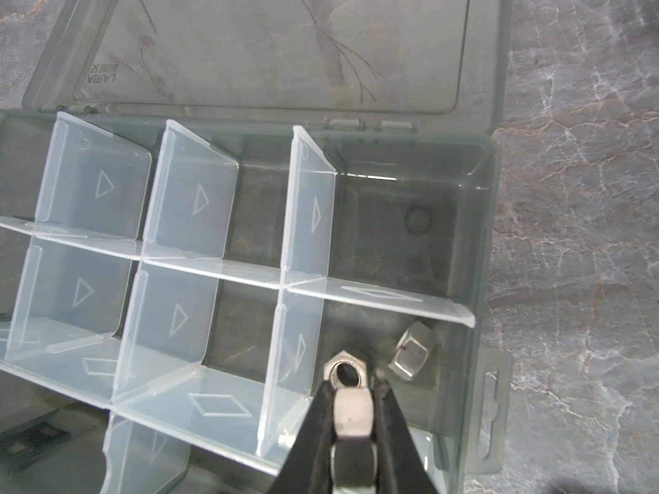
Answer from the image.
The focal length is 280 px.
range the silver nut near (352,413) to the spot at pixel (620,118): 7.1 inches
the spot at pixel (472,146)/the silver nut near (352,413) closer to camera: the silver nut near (352,413)
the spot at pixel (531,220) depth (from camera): 5.4 inches
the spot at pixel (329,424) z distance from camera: 2.9 inches
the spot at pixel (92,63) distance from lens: 9.4 inches
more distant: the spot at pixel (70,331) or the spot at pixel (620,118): the spot at pixel (70,331)
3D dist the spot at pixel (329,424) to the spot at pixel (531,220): 5.3 inches
